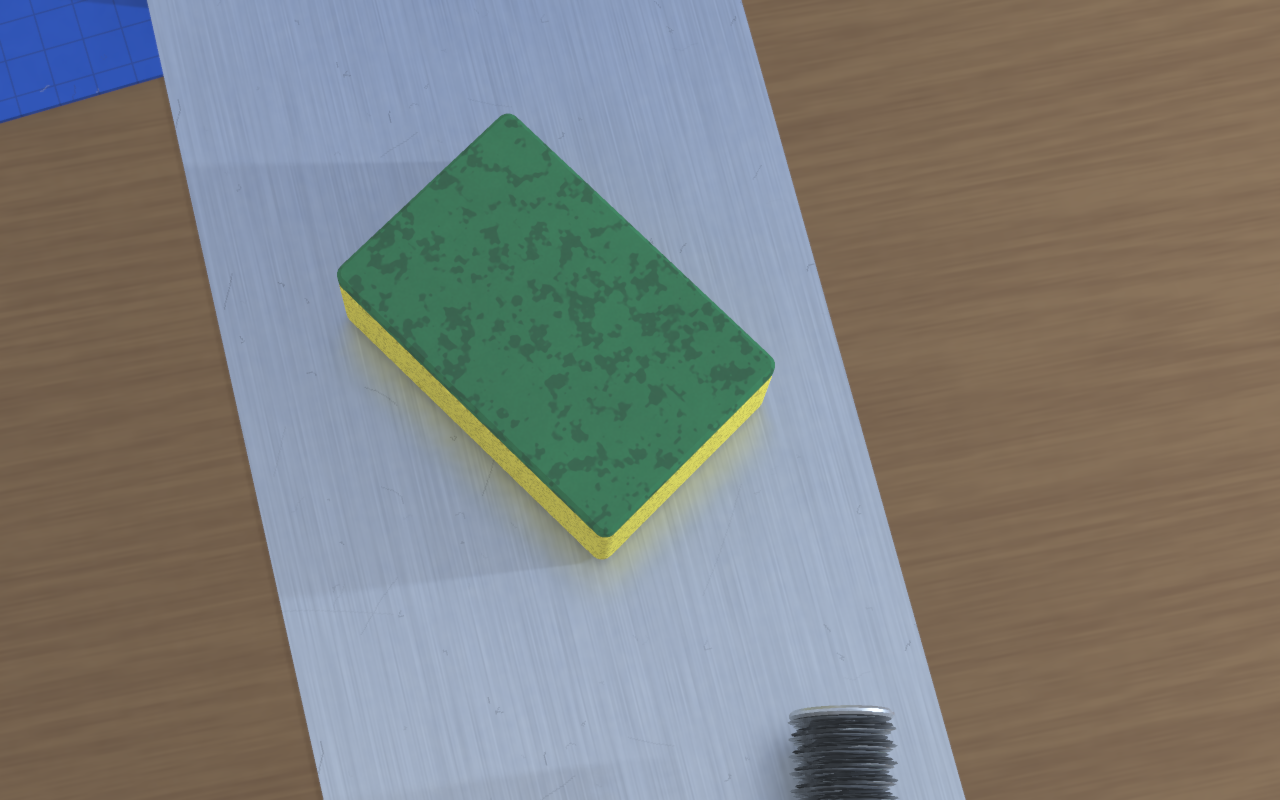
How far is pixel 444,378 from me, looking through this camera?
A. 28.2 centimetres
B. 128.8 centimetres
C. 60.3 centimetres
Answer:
C. 60.3 centimetres
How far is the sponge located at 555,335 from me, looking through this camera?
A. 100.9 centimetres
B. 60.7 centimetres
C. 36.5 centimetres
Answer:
B. 60.7 centimetres
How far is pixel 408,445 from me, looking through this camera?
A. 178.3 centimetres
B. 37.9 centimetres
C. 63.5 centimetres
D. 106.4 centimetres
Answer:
C. 63.5 centimetres
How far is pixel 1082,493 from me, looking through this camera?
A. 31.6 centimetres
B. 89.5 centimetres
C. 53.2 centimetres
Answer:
B. 89.5 centimetres
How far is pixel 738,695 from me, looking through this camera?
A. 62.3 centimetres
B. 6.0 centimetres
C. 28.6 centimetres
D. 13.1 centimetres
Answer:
A. 62.3 centimetres
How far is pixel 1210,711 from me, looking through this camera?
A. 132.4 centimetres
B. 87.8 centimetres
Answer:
B. 87.8 centimetres
